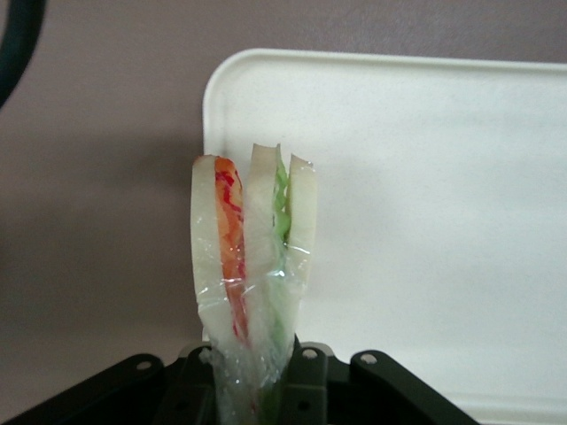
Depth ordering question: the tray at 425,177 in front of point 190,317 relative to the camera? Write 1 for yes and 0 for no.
1

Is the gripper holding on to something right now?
Yes, it is.

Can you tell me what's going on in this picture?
A black gripper is holding a sandwich in clear plastic wrap, with white bread and red and green fillings. Behind it is a cream tray with a raised rim, resting on a plain brownish-grey surface.

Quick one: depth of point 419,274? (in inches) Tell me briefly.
The picture puts point 419,274 at a depth of 9.6 inches.

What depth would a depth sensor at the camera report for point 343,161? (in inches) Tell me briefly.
The camera is separated from point 343,161 by 8.7 inches.

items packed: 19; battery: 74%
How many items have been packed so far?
19 items

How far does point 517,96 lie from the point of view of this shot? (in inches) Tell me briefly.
The camera sees point 517,96 at a depth of 8.1 inches.

